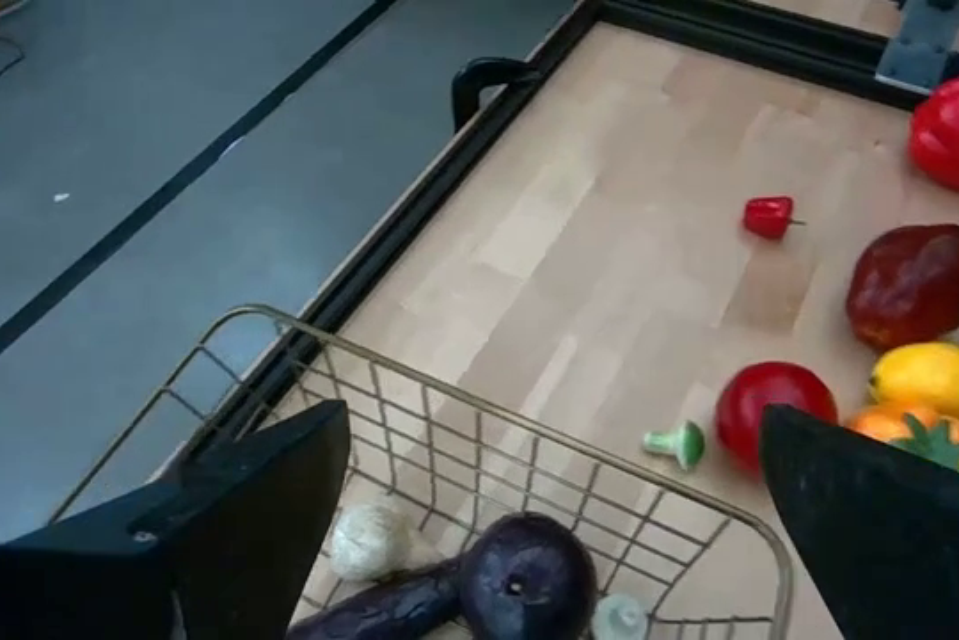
How far laterally do the gripper fingers have to travel to be aligned with the lemon, in meters?

Just about 0.246 m right.

On which side, left or right, of the fingers is the orange tomato at 911,427?

Should be right.

I need to know whether the dark purple eggplant at 528,576 is less than 0.088 m from the hand's fingertips. Return a boolean.

false

How far is it, along the gripper's heading, from the fingertips to the orange tomato at 911,427, in meters?

Something like 0.178 m.

Tell me the distance between the camera and the lemon. Measure in meters.

Looks like 0.345 m.

